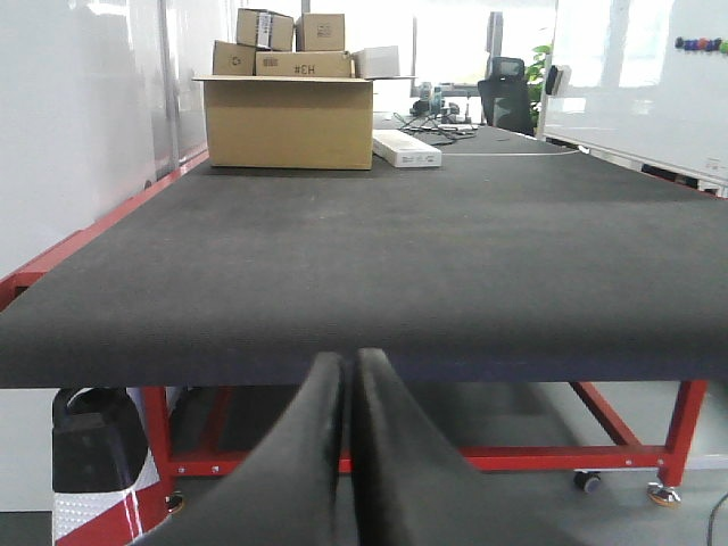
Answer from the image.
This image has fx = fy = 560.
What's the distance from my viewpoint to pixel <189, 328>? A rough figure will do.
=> Along the camera's viewing axis, pixel <189, 328> is 614 millimetres out.
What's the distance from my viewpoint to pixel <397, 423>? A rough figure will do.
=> Along the camera's viewing axis, pixel <397, 423> is 83 millimetres out.
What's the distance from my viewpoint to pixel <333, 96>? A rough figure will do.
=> Along the camera's viewing axis, pixel <333, 96> is 1342 millimetres out.
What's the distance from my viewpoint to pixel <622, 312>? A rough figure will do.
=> Along the camera's viewing axis, pixel <622, 312> is 665 millimetres out.
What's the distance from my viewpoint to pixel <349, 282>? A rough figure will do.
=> Along the camera's viewing axis, pixel <349, 282> is 723 millimetres out.
